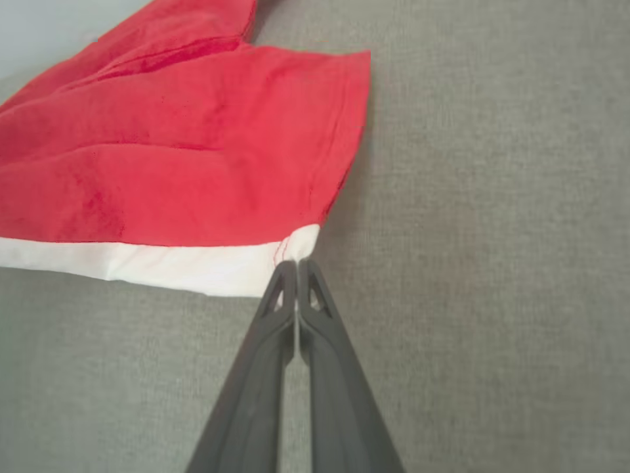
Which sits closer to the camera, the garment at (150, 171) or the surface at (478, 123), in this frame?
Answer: The surface at (478, 123) is the nearer one.
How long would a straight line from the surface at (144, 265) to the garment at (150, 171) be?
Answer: I'd say 6.0 cm.
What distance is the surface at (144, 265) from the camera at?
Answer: The depth is 18.7 cm.
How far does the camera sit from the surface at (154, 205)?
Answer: 19.6 cm, roughly.
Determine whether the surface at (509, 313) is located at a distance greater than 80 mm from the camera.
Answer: yep
